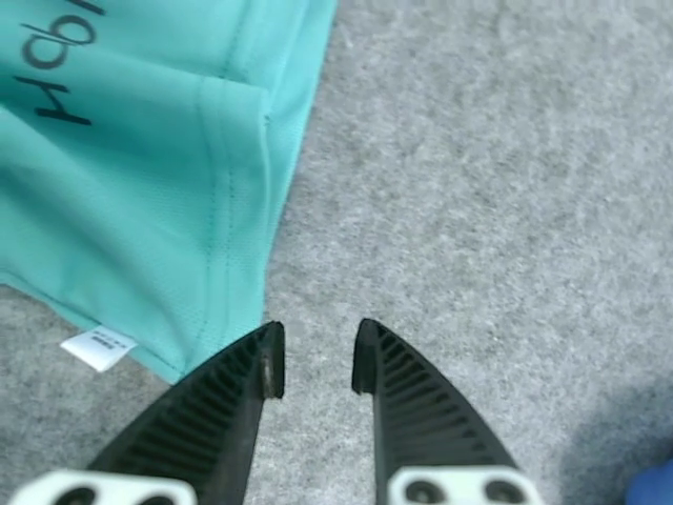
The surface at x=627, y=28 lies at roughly 17.3 centimeters from the camera.
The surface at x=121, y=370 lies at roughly 16.1 centimeters from the camera.
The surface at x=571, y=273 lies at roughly 17.9 centimeters from the camera.
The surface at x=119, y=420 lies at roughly 16.2 centimeters from the camera.
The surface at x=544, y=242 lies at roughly 17.6 centimeters from the camera.
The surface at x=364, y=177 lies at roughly 16.7 centimeters from the camera.
